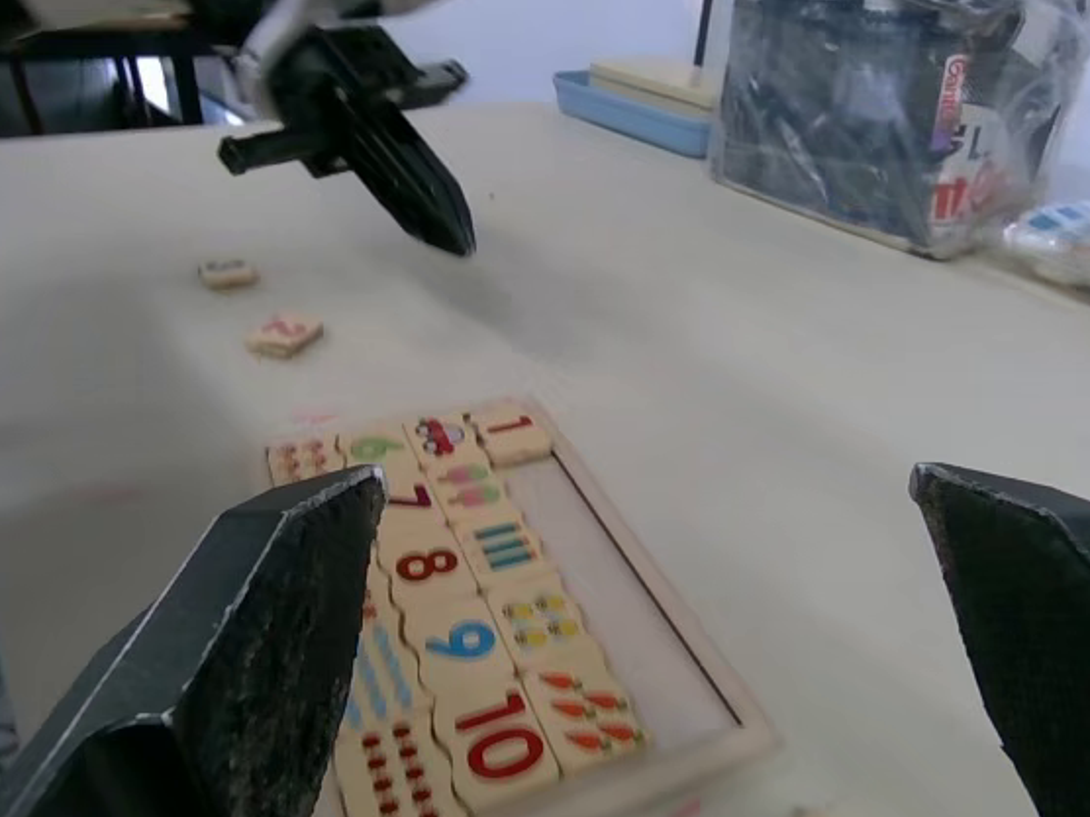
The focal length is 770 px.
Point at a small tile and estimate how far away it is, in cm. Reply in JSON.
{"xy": [489, 731], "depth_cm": 21.7}
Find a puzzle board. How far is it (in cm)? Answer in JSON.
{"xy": [542, 690], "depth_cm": 22.9}
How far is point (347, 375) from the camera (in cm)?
37.1
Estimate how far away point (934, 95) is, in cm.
51.0
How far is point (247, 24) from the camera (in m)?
0.32
